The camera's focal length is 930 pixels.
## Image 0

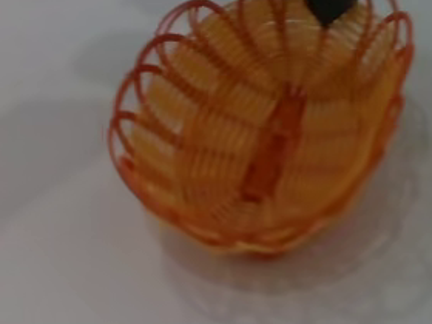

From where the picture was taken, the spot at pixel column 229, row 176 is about 41.1 centimeters away.
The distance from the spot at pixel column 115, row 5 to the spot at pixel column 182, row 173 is 21.4 centimeters.
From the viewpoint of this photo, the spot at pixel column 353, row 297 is 36.5 centimeters away.
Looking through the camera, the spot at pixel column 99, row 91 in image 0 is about 50.4 centimeters away.
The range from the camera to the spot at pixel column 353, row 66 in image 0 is 44.4 centimeters.
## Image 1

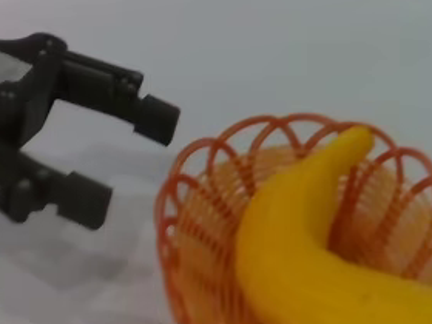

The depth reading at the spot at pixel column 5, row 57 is 39.0 centimeters.
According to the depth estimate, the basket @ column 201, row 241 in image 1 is 39.0 centimeters from the camera.
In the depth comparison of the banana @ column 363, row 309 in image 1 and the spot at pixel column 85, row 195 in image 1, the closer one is the banana @ column 363, row 309 in image 1.
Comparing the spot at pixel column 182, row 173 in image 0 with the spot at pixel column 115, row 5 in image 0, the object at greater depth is the spot at pixel column 115, row 5 in image 0.
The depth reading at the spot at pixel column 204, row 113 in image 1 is 52.1 centimeters.
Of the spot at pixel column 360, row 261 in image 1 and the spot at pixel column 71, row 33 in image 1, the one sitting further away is the spot at pixel column 71, row 33 in image 1.
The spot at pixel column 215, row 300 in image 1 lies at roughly 37.4 centimeters from the camera.
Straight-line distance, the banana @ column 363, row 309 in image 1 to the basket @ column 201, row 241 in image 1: 10.8 centimeters.
